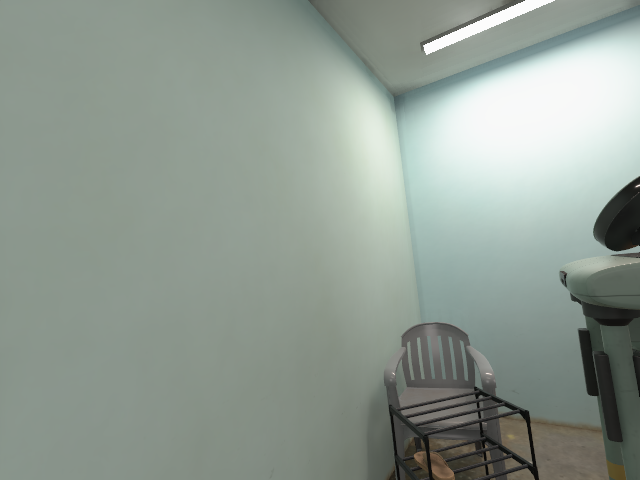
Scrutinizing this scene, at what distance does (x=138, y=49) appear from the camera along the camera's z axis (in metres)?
0.916

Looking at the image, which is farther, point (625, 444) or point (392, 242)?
point (392, 242)

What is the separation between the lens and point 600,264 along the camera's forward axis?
0.662 m

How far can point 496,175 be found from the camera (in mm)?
2508

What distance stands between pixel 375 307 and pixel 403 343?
353mm

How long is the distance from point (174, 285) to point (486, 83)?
8.924 feet

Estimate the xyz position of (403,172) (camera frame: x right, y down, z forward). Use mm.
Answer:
(735, -594, 2897)

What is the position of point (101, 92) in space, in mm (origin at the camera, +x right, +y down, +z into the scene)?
(-542, -366, 817)

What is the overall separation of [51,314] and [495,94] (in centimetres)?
293.8

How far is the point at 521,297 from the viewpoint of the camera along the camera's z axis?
240.3 cm

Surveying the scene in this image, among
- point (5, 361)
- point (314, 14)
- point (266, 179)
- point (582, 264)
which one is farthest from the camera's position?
point (314, 14)

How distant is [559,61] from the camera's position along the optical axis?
231.4cm

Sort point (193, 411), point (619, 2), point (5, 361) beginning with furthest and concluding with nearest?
point (619, 2)
point (193, 411)
point (5, 361)

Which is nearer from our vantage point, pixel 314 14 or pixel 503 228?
pixel 314 14

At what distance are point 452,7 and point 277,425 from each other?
239.4 cm

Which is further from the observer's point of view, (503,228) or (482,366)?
(503,228)

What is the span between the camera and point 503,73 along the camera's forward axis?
2498 millimetres

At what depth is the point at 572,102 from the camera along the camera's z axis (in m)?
2.270

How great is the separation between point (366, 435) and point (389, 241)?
1.241m

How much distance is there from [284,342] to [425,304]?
71.62 inches

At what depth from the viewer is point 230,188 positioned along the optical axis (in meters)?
1.140

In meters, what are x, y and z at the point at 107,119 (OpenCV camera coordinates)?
(-0.530, -0.300, 0.820)

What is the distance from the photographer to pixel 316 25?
185.6 cm
